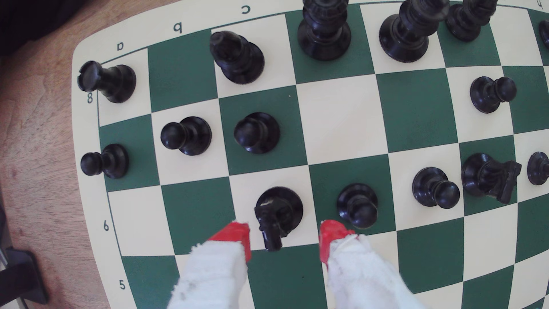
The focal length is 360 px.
Prompt: For this image, determine the depth of the surface at [438, 147].
Response: 15.5 centimeters

Prompt: How far into the scene is the surface at [398, 67], counting from the camera?
Response: 15.4 centimeters

Prompt: camera to the surface at [45, 177] distance pls
Response: 17.8 centimeters

Prompt: Can you measure the surface at [290, 75] to the surface at [45, 177]?
Response: 17.0 centimeters

Prompt: distance camera the surface at [73, 285]
Response: 18.1 centimeters

